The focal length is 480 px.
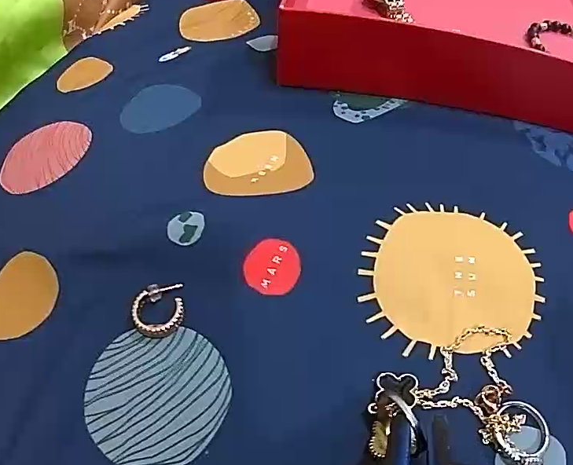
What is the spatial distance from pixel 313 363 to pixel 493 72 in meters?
0.165

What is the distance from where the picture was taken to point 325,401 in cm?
13.4

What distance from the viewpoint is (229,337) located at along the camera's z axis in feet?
0.488

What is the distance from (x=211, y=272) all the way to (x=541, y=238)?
0.130 m

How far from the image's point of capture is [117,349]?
0.146 m

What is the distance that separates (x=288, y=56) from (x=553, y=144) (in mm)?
142

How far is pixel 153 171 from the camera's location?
0.200 meters

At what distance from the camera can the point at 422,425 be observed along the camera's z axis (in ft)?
0.420

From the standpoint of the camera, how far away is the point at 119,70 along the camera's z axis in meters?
0.266

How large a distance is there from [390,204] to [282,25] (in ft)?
0.336

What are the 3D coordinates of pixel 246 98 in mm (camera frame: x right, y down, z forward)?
(-22, -67, 237)

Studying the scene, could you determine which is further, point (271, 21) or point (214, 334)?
point (271, 21)

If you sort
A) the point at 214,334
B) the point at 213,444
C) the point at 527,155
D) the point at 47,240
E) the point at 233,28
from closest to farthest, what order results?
the point at 213,444, the point at 214,334, the point at 47,240, the point at 527,155, the point at 233,28

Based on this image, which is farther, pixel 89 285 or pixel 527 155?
pixel 527 155

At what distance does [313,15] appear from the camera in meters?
0.208

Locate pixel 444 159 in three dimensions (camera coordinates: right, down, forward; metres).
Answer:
(0.069, -0.034, 0.206)

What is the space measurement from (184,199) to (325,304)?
0.072m

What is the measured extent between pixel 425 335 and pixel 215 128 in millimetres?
134

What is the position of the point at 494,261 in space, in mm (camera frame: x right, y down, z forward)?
(77, 10, 169)

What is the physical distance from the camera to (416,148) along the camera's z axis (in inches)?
8.28

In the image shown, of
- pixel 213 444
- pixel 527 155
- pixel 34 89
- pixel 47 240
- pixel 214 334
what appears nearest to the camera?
pixel 213 444

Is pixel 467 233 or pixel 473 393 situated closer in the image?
pixel 473 393

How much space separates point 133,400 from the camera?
0.134m
